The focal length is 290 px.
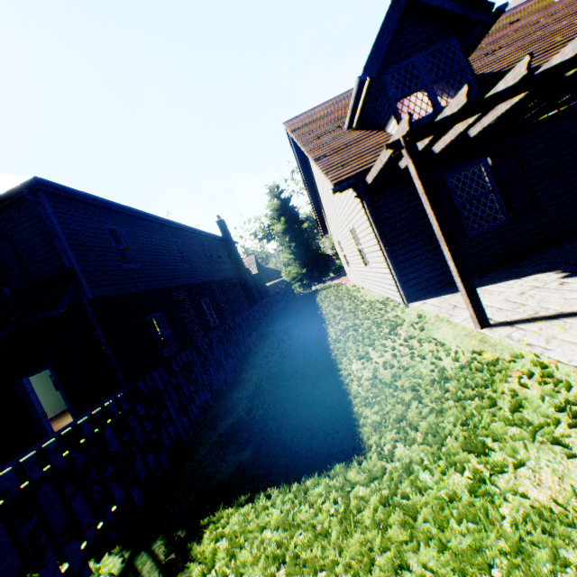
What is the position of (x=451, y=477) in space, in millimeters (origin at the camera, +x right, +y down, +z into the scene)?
(1250, 1451, 2217)

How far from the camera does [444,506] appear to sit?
6.43ft

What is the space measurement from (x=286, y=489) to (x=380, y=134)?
8520 mm

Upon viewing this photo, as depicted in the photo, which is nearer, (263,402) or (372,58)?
(263,402)

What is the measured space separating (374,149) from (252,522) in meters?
8.01

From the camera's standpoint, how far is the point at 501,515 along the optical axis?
1.79 metres

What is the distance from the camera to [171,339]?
441 inches

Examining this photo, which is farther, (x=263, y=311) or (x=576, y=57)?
(x=263, y=311)

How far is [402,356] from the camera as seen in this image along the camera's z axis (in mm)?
4375

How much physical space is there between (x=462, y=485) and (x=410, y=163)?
3.87 meters

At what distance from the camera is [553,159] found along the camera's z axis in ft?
22.6

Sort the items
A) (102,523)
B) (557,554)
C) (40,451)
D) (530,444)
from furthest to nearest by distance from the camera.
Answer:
(40,451)
(102,523)
(530,444)
(557,554)

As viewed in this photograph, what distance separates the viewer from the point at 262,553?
7.21 feet

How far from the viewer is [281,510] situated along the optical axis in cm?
257

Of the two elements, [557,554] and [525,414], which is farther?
[525,414]

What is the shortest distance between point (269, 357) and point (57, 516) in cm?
555

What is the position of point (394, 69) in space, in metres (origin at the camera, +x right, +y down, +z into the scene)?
(2.64, -5.46, 7.20)

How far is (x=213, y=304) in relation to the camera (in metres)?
16.6

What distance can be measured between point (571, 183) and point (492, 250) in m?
2.32

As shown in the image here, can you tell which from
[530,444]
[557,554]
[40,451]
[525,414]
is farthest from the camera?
[40,451]

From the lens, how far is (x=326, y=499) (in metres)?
2.46

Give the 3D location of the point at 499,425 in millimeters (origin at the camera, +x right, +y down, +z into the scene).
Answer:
(1767, 1147, 2422)

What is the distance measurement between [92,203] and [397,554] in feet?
38.3
